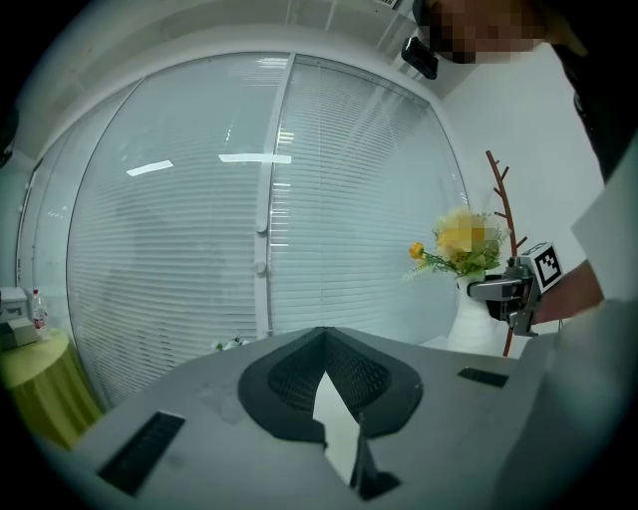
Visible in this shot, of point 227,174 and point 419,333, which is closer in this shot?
point 227,174

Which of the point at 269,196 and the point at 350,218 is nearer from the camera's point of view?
the point at 269,196

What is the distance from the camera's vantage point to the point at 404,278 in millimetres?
491

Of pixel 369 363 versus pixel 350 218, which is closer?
pixel 369 363

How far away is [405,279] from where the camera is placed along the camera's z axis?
0.49 metres

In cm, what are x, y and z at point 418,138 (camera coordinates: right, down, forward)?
(51.9, -61.3, 59.7)

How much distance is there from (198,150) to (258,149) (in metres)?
0.20

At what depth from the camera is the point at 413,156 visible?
0.56 metres

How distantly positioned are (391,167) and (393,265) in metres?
0.39

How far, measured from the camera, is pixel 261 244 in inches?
15.00

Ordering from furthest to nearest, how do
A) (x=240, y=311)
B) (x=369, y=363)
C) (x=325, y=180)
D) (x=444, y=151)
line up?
(x=444, y=151) > (x=325, y=180) > (x=240, y=311) > (x=369, y=363)

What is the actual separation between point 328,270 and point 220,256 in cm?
29.5

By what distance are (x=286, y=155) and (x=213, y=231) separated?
12.30 inches

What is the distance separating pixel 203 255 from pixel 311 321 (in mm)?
344

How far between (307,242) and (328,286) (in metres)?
0.14

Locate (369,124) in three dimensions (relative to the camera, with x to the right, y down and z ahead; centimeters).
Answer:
(21.4, -56.7, 51.6)

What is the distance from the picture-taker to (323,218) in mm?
432

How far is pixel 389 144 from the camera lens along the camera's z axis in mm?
530

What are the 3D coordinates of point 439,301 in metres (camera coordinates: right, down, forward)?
(0.517, 0.206, 0.539)

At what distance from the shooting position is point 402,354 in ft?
0.20

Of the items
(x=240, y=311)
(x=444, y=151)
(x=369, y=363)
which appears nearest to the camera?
(x=369, y=363)

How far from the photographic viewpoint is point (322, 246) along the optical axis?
425 millimetres

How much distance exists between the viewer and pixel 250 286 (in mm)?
368
